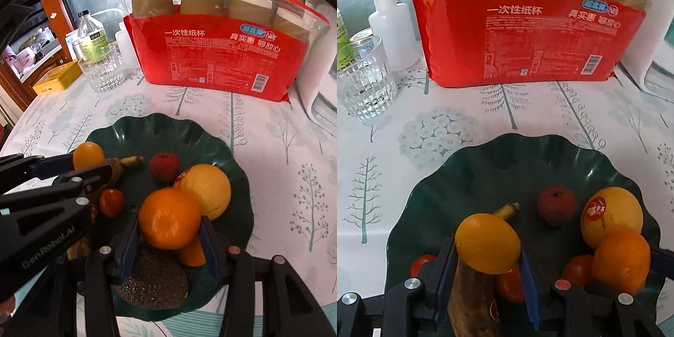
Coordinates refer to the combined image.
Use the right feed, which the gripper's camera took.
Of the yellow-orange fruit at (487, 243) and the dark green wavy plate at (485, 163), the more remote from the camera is the dark green wavy plate.
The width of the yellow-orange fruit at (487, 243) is 34 mm.
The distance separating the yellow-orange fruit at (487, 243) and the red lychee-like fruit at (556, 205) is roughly 78 mm.
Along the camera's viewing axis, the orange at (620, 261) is 105 mm out.
